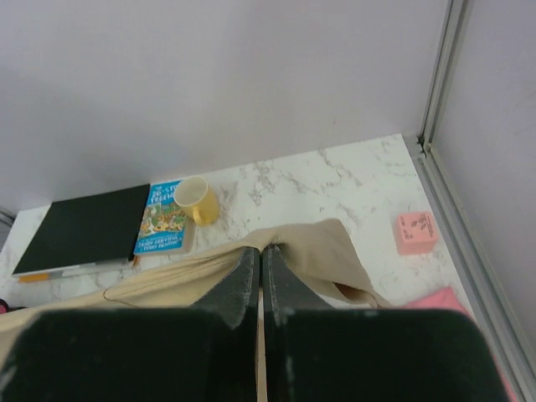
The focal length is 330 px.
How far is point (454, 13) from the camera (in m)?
0.551
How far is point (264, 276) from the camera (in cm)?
10.3
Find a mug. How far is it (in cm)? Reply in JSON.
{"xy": [194, 196], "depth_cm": 73.7}
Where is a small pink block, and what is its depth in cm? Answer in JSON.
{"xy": [415, 229], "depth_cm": 59.0}
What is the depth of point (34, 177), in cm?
85.4
